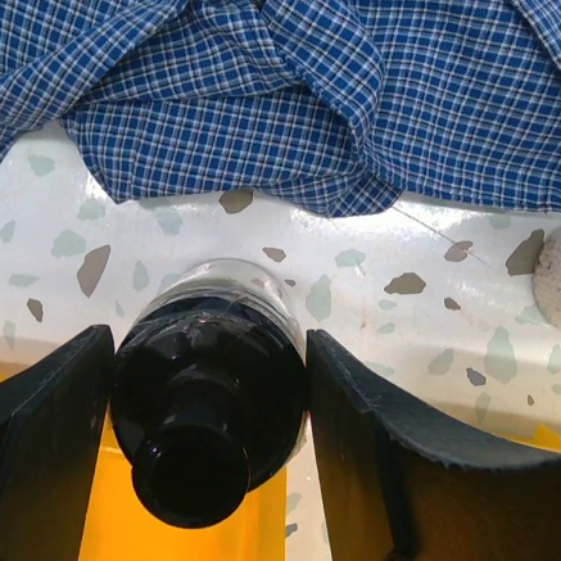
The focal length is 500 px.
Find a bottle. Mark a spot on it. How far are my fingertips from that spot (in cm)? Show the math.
Where the fingertips would meet: at (208, 339), depth ~ 14.8 cm
Bottle: at (209, 387), depth ~ 11.4 cm
Forward = object depth - fingertip depth = 11.4 - 14.8 = -3.4 cm
Right of the fingertips ~ 0.2 cm
Down from the fingertips ~ 0.5 cm
Total distance = sqrt(forward**2 + right**2 + down**2) = sqrt((-3.4)**2 + 0.2**2 + 0.5**2) = 3.4 cm
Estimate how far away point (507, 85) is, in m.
0.193
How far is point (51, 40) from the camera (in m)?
0.194
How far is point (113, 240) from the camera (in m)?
0.246
